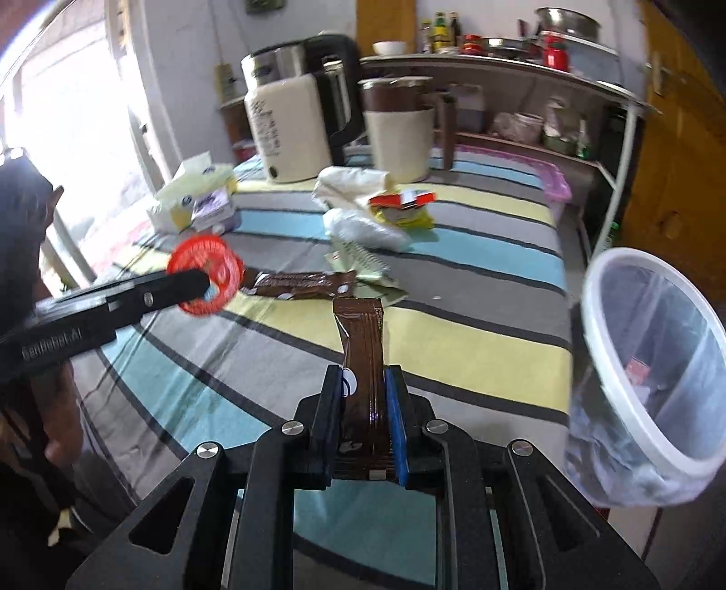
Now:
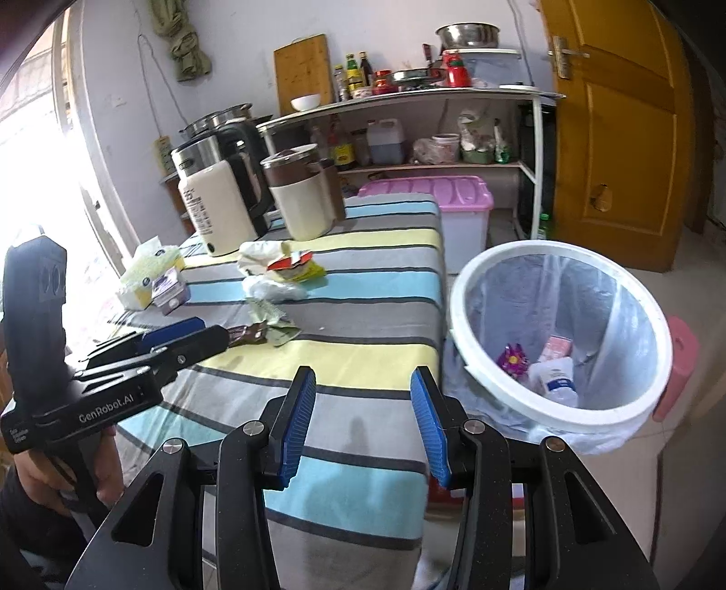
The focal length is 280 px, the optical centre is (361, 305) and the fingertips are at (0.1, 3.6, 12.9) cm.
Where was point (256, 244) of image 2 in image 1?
[345, 171]
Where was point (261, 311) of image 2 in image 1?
[348, 257]
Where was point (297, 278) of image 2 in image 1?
[401, 224]
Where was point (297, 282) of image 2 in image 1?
[401, 229]
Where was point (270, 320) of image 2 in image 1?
[362, 272]
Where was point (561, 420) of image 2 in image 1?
[671, 464]
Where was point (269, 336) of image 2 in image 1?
[358, 293]
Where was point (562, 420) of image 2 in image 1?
[672, 464]
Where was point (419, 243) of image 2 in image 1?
[538, 219]
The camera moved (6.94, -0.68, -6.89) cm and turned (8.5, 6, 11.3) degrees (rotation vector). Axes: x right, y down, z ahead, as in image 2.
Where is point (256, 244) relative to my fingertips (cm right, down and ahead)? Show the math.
Match in image 1: (345, 171)
Lens distortion: too large to triangulate
Estimated depth ≈ 32.7 cm
Right of the camera ≈ -13.1 cm
Down from the camera ≈ -7.6 cm
From the fingertips = (right, down, depth) − fingertips = (-13.1, -7.6, 32.7) − (0.1, 3.6, 12.9) = (-13.2, -11.2, 19.8) cm
Between the fingers? no
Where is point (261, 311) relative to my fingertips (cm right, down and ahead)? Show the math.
Match in image 1: (348, 257)
Lens distortion: too large to triangulate
Estimated depth ≈ 28.0 cm
Right of the camera ≈ -10.5 cm
Down from the camera ≈ 0.6 cm
From the fingertips = (right, down, depth) − fingertips = (-10.5, 0.6, 28.0) − (0.1, 3.6, 12.9) = (-10.6, -3.0, 15.1) cm
Between the fingers? no
